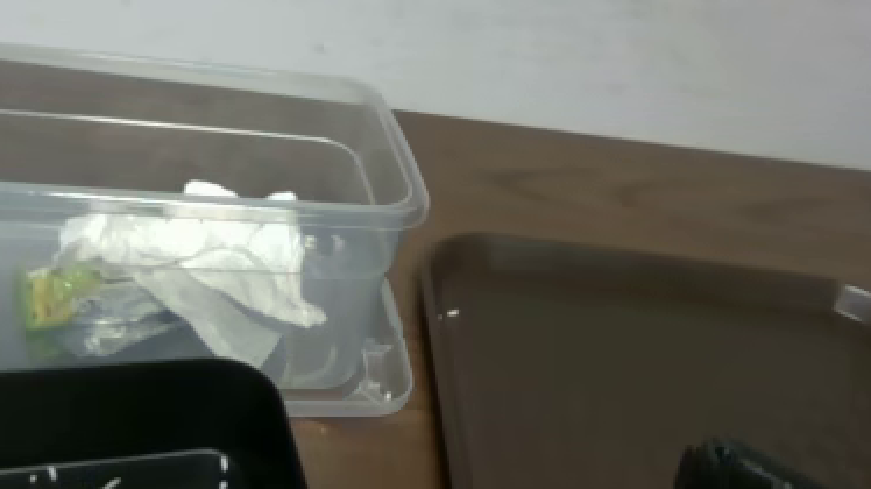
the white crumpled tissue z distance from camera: 0.290 m
